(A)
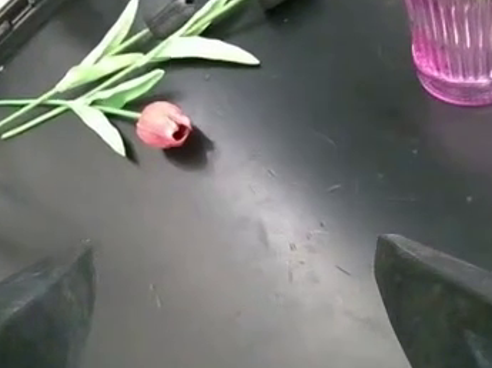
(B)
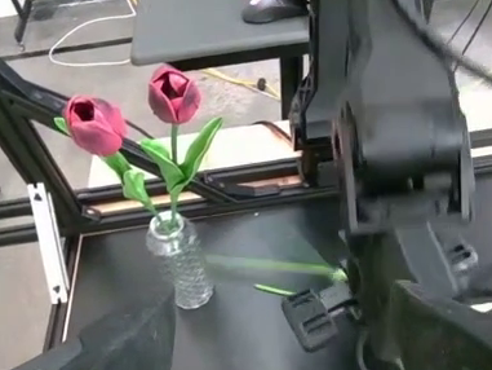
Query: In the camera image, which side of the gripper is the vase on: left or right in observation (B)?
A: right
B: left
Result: B
